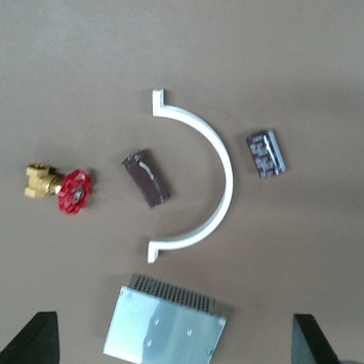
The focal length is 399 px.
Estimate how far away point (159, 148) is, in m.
0.452
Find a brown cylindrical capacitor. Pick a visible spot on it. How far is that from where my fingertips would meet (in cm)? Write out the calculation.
Where the fingertips would meet: at (175, 335), depth ≈ 16.4 cm
Brown cylindrical capacitor: at (147, 180), depth ≈ 43.8 cm
Forward = object depth - fingertip depth = 43.8 - 16.4 = 27.4 cm
Right of the fingertips ≈ -4.8 cm
Down from the fingertips ≈ -6.8 cm
Straight-line distance = sqrt(forward^2 + right^2 + down^2) = sqrt(27.4^2 + (-4.8)^2 + (-6.8)^2) = 28.6 cm
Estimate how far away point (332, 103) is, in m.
0.427
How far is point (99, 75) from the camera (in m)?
0.433
